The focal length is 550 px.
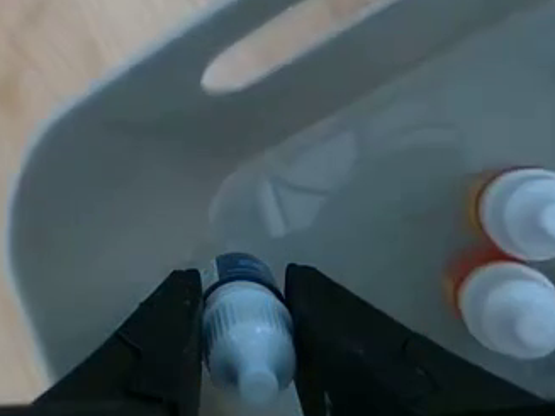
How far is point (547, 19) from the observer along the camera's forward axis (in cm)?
14.2

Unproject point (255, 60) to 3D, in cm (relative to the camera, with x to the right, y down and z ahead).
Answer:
(-0.7, -4.3, 15.9)

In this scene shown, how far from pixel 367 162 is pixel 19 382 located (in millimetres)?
134

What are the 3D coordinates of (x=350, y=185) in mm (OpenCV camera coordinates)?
(19, -6, 151)

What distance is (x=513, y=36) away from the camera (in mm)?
142

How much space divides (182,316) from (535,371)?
0.099m

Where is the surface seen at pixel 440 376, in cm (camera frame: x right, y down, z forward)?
(1.8, 1.9, 6.8)

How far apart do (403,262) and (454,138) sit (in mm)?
34

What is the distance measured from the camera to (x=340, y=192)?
0.497 ft

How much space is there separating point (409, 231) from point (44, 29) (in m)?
0.132

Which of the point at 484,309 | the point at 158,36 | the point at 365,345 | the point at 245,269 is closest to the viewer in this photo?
the point at 365,345

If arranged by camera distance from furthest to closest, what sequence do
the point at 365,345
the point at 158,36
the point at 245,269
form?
the point at 158,36
the point at 245,269
the point at 365,345

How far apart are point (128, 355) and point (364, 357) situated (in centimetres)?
3.0

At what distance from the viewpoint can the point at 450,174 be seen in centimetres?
14.6

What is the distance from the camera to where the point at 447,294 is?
14.3 centimetres

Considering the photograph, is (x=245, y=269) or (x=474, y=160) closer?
(x=245, y=269)

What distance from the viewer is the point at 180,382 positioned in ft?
0.213

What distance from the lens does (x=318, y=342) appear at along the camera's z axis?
3.36 inches

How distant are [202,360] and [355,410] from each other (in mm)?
26

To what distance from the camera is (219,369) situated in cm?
8.6

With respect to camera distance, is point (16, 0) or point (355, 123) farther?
point (16, 0)

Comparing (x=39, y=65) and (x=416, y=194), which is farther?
(x=39, y=65)

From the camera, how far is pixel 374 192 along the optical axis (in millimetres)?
150
